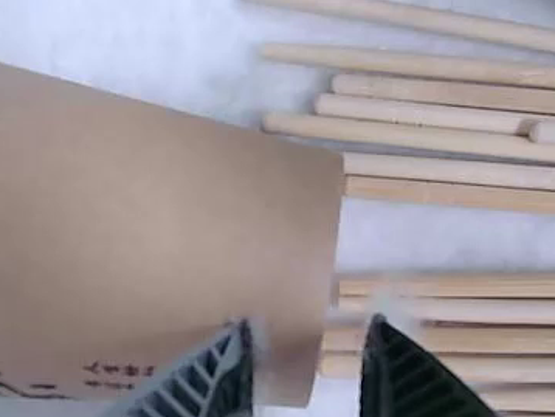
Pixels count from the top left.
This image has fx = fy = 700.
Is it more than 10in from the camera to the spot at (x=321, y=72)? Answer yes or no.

no

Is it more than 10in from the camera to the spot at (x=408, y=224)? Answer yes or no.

no

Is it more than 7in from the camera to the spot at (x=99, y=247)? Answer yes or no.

no

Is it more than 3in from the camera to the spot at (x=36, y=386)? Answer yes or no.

yes

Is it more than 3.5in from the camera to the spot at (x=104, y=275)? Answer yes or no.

yes

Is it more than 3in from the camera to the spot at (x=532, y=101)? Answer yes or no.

yes

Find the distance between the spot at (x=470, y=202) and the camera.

6.6in

